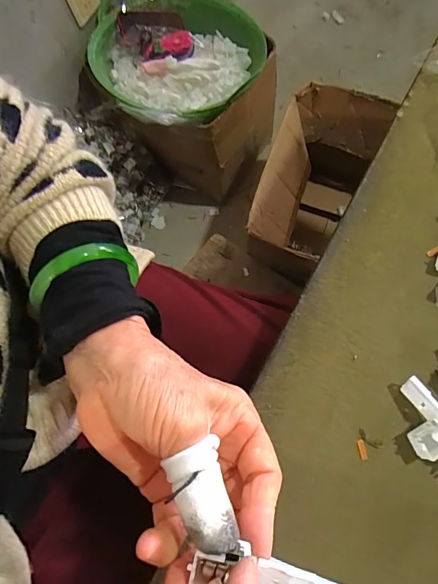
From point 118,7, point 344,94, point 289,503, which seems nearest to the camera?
point 289,503

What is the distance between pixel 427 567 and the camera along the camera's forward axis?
24.2cm

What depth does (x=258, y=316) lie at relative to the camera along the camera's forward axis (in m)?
0.351

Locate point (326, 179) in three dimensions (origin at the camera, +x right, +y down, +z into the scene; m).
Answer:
(0.304, -0.320, 1.078)

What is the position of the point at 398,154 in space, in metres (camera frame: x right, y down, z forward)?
(0.154, -0.119, 0.323)

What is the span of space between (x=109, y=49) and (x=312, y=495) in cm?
101.7

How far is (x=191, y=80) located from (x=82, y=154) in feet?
2.099

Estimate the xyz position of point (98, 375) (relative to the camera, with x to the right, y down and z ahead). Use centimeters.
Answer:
(-6.3, 4.3, 21.3)

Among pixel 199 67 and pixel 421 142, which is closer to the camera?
pixel 421 142

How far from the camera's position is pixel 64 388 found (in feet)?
0.983

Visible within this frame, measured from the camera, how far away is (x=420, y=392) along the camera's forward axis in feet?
0.834

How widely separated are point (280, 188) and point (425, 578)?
0.714 metres

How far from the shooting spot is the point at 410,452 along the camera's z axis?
261 millimetres

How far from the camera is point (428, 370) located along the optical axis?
0.903 feet

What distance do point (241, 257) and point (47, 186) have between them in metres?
0.562

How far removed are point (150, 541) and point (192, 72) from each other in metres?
0.888

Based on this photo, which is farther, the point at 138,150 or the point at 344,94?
the point at 138,150

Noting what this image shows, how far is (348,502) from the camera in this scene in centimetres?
25.6

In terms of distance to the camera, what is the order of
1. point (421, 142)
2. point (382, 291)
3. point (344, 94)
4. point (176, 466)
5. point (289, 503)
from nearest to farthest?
point (176, 466), point (289, 503), point (382, 291), point (421, 142), point (344, 94)

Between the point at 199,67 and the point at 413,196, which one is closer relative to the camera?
the point at 413,196

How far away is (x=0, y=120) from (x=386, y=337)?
302 millimetres

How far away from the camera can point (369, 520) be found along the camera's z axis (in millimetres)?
252

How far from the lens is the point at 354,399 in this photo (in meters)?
0.273
